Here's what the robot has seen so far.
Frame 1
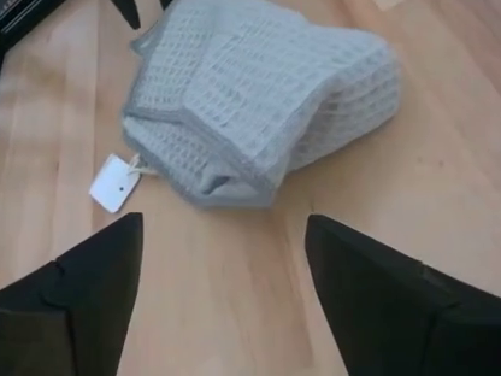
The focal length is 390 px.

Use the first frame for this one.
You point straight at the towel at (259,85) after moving 0.017 m right and 0.025 m up.
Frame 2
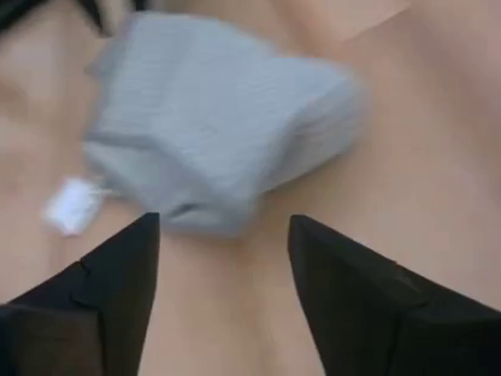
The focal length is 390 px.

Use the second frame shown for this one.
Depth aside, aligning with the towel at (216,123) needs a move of 0.002 m left and 0.006 m up.
